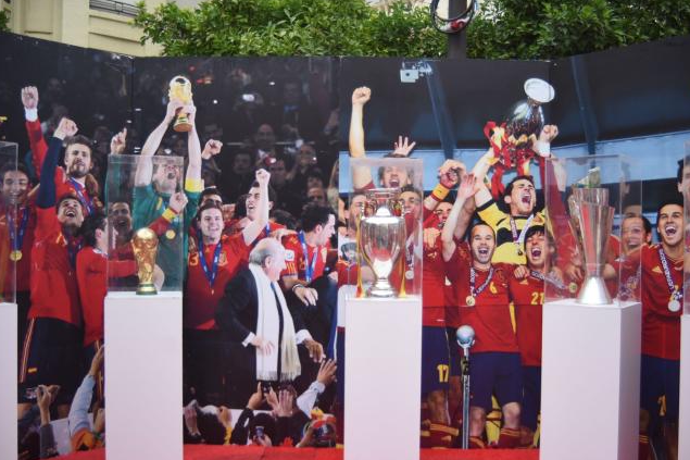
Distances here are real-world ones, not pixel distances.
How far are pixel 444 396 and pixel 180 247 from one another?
1851mm

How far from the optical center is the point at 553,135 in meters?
4.17

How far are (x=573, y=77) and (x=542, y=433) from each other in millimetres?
2139

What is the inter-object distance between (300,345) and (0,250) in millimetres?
1766

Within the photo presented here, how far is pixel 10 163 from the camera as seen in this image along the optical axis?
336 cm

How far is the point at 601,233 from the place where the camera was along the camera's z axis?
3.46 metres

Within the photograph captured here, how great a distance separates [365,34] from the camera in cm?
665

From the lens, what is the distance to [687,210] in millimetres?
3173

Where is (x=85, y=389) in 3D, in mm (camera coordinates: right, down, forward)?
(-1579, 972, 4068)

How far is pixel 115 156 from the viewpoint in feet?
11.9

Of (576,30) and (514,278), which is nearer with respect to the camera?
(514,278)

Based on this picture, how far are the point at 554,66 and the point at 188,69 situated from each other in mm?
2304

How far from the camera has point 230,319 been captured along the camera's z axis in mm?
4188

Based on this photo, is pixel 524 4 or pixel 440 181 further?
pixel 524 4

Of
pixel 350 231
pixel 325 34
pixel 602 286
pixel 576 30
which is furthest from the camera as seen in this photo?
pixel 325 34

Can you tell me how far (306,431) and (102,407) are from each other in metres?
1.29

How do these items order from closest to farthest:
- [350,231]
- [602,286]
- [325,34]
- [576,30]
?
[602,286]
[350,231]
[576,30]
[325,34]

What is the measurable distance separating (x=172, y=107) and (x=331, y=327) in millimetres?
1709

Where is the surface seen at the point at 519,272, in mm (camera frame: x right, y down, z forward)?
(1099, 266, 4153)

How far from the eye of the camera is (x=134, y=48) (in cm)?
1248

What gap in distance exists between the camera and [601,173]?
3486 mm

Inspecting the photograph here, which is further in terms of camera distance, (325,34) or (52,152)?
(325,34)

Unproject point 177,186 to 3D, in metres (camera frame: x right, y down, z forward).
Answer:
(-0.94, -0.24, 3.77)
